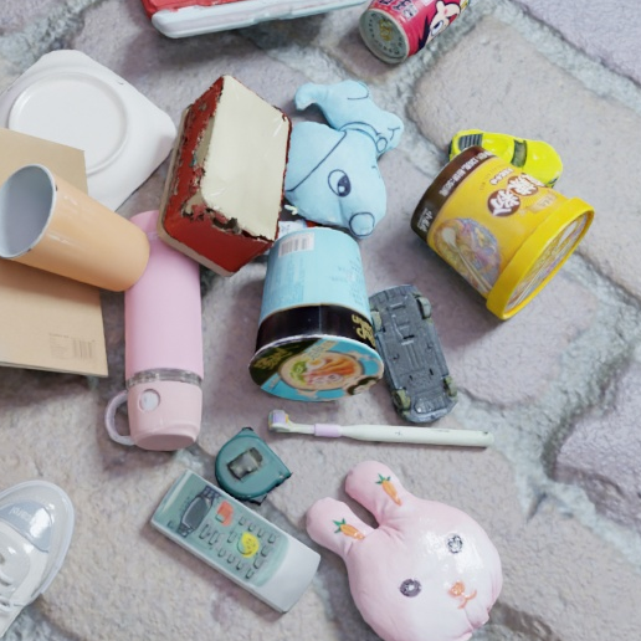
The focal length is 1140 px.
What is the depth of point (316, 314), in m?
0.90
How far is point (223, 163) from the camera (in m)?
0.94
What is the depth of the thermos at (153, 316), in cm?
96.8
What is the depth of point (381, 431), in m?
0.95
